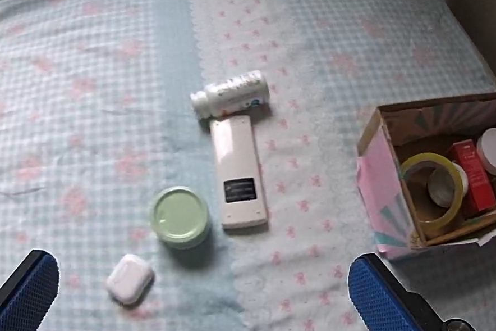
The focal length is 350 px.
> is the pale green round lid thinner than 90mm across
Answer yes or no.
Yes
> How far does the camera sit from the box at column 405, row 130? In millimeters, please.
About 409mm from the camera.
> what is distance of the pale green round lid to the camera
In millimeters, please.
That's 396mm.
